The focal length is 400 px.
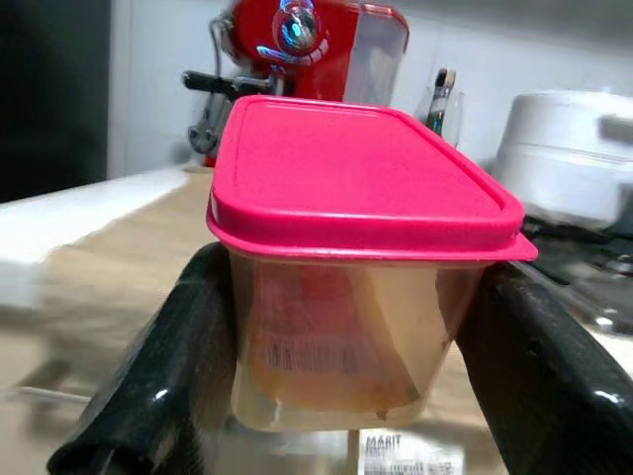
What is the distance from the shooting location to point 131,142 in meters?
0.812

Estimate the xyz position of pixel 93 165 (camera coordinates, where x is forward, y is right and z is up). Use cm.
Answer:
(73.1, -40.8, 12.3)

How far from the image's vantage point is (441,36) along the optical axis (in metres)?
0.731

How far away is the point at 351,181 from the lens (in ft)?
0.274

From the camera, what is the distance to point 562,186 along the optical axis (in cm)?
53.6

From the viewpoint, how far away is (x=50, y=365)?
0.241m

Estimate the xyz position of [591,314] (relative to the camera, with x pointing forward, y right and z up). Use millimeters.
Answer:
(295, 209, -62)

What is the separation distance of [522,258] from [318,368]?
0.174 feet

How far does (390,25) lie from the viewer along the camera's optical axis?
533mm

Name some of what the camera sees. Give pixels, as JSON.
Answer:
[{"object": "container", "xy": [346, 328]}]

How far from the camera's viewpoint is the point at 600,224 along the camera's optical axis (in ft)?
1.781

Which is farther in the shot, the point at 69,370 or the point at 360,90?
the point at 360,90

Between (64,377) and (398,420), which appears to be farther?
(64,377)

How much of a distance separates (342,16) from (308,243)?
53.2 centimetres

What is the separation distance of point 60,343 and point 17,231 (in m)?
0.105

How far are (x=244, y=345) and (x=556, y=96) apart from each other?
23.78 inches

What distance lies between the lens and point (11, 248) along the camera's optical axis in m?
0.252
